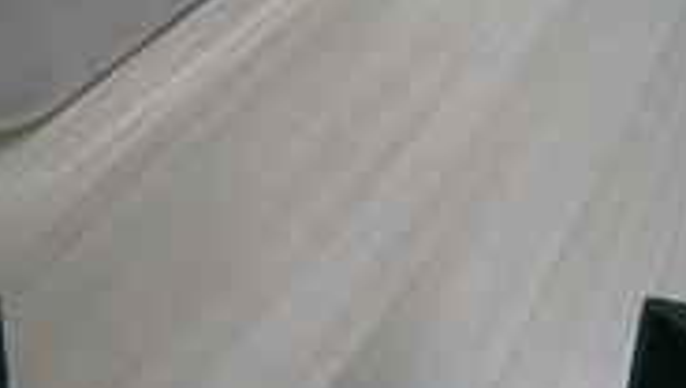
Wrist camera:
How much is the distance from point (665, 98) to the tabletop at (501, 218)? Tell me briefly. Approximately 7.3 cm.
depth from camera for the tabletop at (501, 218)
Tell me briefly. Estimated at 18.9 cm.
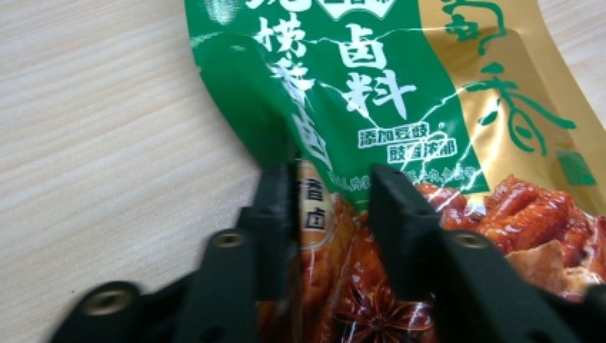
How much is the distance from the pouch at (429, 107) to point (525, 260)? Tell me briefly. Approximately 6.4 cm.
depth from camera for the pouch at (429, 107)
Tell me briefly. Estimated at 12.2 cm.
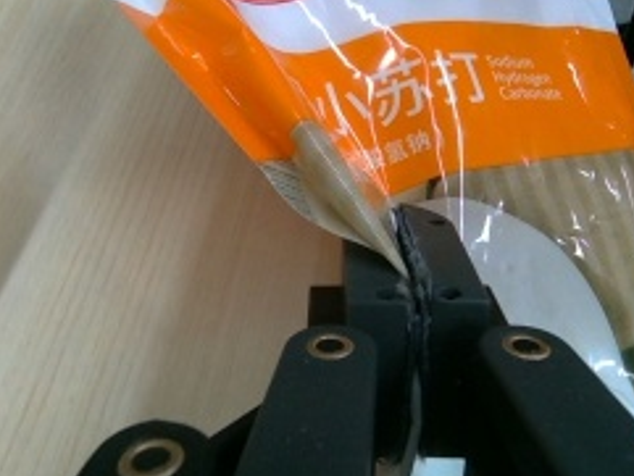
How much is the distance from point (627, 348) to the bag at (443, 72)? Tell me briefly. Approximately 7.1 cm.
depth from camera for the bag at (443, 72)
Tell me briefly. Estimated at 13.1 cm.
